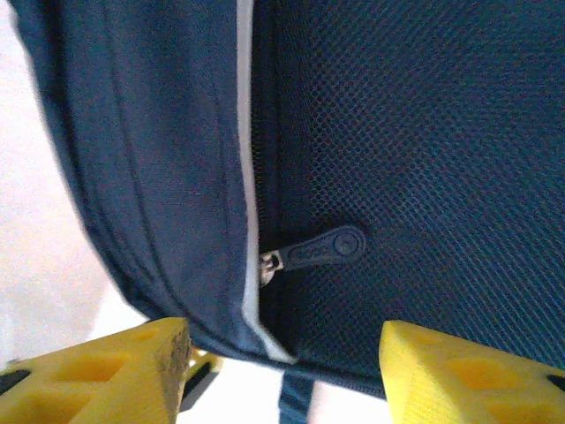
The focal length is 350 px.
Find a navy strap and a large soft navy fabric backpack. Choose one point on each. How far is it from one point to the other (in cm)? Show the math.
Navy strap: pixel (295, 397), depth ≈ 26.6 cm
Large soft navy fabric backpack: pixel (297, 174), depth ≈ 13.0 cm
Difference in the image plane ≈ 15.8 cm
Depth difference = 26.6 − 13.0 = 13.6 cm
Straight-line distance = √(difference in the image plane² + depth difference²) = √(15.8² + 13.6²) = 20.8 cm
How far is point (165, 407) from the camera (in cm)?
7.8
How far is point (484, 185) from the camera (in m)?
0.114
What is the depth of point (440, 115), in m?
0.112
